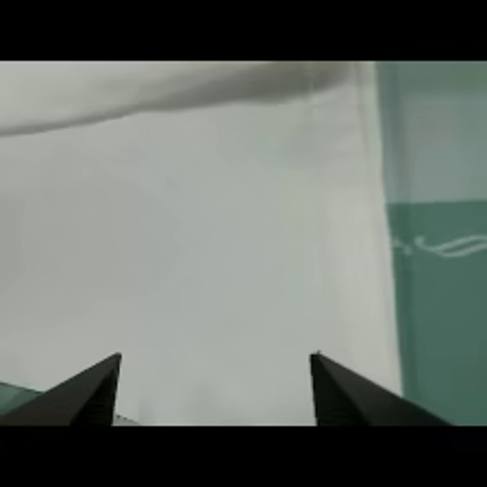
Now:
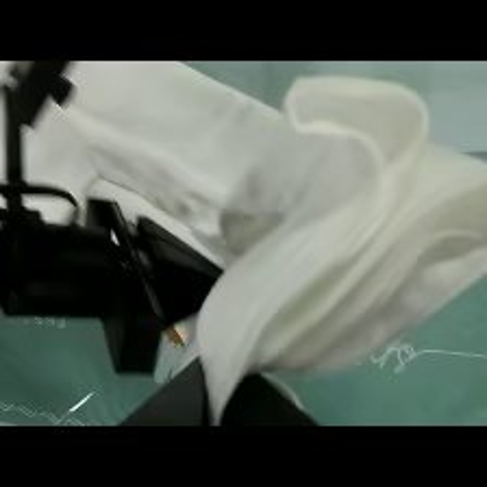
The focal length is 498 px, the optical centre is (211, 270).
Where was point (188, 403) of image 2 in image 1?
on the gripper
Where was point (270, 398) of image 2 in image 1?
on the gripper
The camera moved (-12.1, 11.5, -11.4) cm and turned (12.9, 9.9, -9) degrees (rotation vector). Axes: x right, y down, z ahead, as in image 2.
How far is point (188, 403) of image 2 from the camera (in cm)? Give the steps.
Match in image 1: it moves with the camera, so can't triangulate
Estimated depth ~ 14.6 cm
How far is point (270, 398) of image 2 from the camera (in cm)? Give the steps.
Match in image 1: it moves with the camera, so can't triangulate
Estimated depth ~ 14.8 cm
